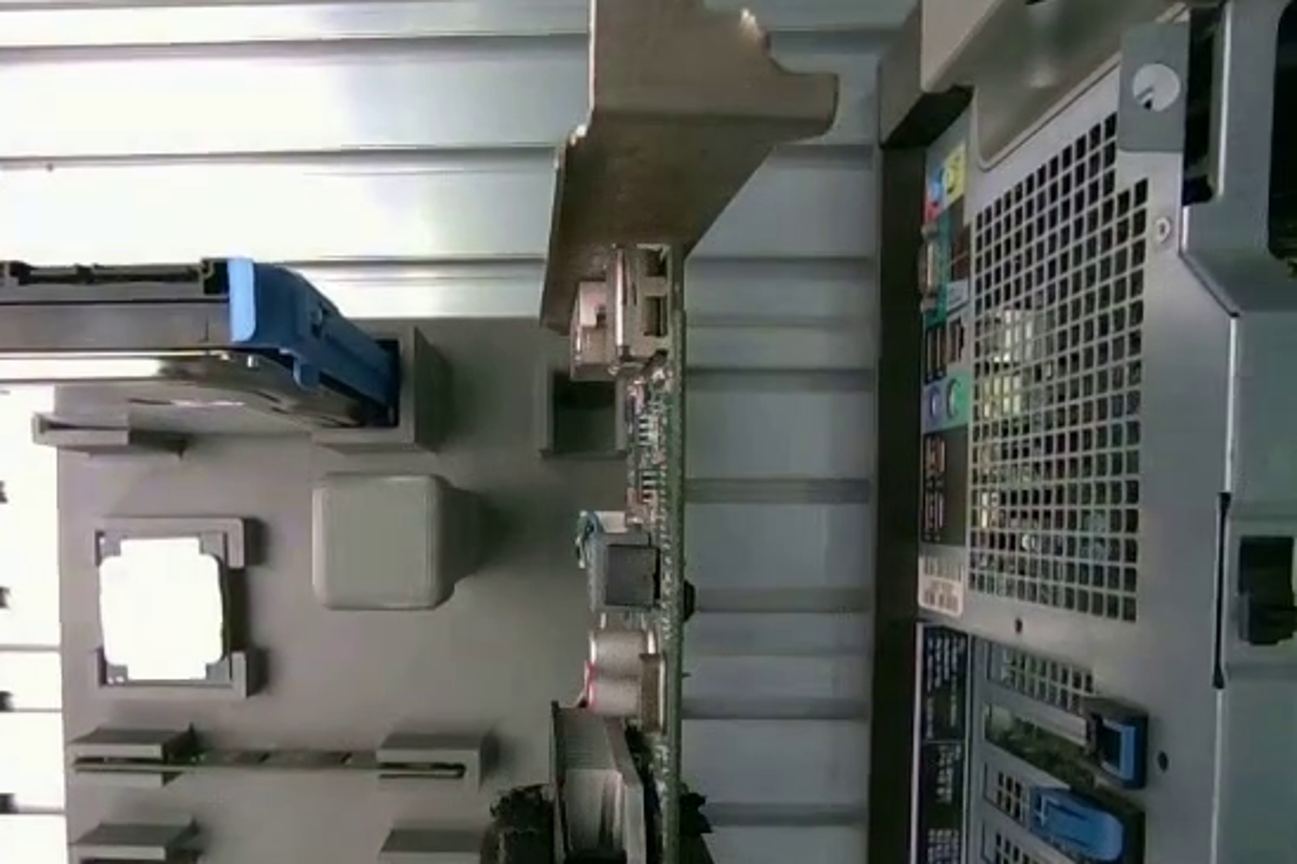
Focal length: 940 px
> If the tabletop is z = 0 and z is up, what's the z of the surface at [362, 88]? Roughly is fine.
0cm
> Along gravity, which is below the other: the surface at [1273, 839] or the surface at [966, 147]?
The surface at [966, 147]
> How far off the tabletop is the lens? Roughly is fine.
34cm
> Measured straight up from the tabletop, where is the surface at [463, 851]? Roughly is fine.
3cm
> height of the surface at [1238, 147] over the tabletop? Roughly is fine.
15cm
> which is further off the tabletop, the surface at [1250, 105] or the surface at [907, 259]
The surface at [1250, 105]
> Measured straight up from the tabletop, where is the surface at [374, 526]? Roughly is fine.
15cm
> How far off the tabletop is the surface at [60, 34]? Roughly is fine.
0cm
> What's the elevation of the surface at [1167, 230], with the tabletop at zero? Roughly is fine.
15cm
